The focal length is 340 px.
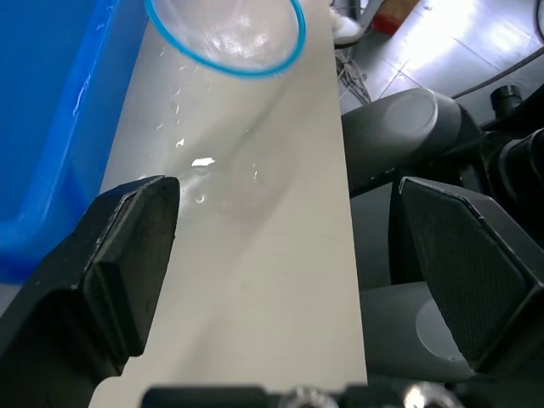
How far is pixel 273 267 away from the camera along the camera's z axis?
221 millimetres

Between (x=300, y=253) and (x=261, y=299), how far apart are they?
4.2cm

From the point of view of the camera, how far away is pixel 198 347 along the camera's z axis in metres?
0.187

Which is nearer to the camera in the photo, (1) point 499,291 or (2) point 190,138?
(1) point 499,291

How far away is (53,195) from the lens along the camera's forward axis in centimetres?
13.2

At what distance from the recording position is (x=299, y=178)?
25.9cm

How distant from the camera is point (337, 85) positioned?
1.034 ft

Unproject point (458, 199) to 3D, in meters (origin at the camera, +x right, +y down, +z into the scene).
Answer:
(0.042, -0.001, 0.074)

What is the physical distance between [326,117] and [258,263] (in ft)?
0.486

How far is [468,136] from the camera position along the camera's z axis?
1.252 ft

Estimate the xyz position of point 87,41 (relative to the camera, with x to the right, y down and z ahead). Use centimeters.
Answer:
(-9.4, -8.2, 16.7)

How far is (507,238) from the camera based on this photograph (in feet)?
0.207

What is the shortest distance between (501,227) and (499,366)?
2.7 cm

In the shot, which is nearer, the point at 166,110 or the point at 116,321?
the point at 116,321

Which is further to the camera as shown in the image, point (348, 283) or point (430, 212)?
point (348, 283)

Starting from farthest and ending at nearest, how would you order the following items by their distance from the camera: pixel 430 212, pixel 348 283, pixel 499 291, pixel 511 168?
pixel 511 168 > pixel 348 283 > pixel 430 212 > pixel 499 291

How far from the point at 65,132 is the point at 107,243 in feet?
0.350

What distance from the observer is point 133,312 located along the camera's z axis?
6.6cm

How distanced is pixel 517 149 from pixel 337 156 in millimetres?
188

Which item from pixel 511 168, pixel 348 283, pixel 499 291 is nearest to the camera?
pixel 499 291

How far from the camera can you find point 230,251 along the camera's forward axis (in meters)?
0.220

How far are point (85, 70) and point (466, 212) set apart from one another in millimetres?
172

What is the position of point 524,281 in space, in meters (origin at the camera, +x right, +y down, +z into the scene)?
(0.044, 0.014, 0.057)
